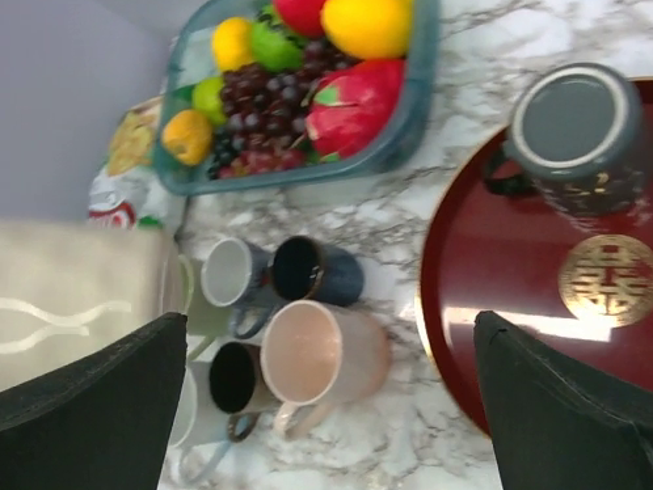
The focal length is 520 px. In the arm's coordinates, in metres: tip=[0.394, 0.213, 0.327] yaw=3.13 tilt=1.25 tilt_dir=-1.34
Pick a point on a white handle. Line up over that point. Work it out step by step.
White handle: at (307, 415)
Going straight down, the gripper lands at: (571, 380)
Offset right in the image ≈ -0.244 m
Offset up in the image ≈ -0.024 m
Image right, in the arm's axes = (cos(yaw), sin(yaw)) = (cos(3.13), sin(3.13)) = (-1.000, 0.012)
Image up, in the arm's axes = (-sin(yaw), cos(yaw)) = (-0.012, -1.000)
Move = offset right · image right + offset up · image up = -0.244 · (-1.000, 0.012) + (-0.024) · (-0.012, -1.000) = (0.244, 0.021) m
Goal = tip + move = (0.394, 0.213) + (0.244, 0.021) = (0.638, 0.234) m
Length of the move = √(0.244² + 0.021²) = 0.245 m
Lined up before the move (within 0.02 m)? 0.245 ≥ 0.02, so no
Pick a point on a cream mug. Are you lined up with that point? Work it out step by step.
Cream mug: at (324, 353)
Going straight down, the gripper lands at: (571, 380)
Offset right in the image ≈ -0.216 m
Offset up in the image ≈ 0.034 m
Image right, in the arm's axes = (cos(yaw), sin(yaw)) = (cos(3.13), sin(3.13)) = (-1.000, 0.012)
Image up, in the arm's axes = (-sin(yaw), cos(yaw)) = (-0.012, -1.000)
Move = offset right · image right + offset up · image up = -0.216 · (-1.000, 0.012) + 0.034 · (-0.012, -1.000) = (0.216, -0.037) m
Goal = tip + move = (0.394, 0.213) + (0.216, -0.037) = (0.610, 0.176) m
Length of the move = √(0.216² + (-0.037)²) = 0.219 m
Lined up (within 0.02 m)? 0.219 ≥ 0.02, so no
